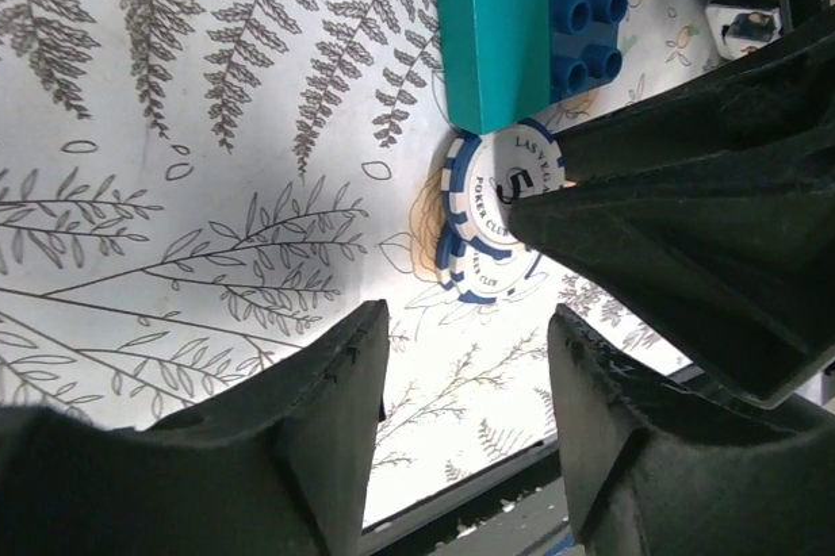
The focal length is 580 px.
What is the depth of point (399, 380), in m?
0.181
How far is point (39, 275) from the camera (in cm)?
10.3
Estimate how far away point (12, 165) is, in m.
0.094
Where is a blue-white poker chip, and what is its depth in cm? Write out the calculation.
Pixel: (504, 167)
Edge pixels: (463, 238), (534, 120)
Size in the image = sqrt((534 - 463)^2 + (238 - 120)^2) = 138 px
Real size: about 3.9 cm
Distance from the camera = focal length * real size / size in the image = 580 * 3.9 / 138 = 16.4 cm
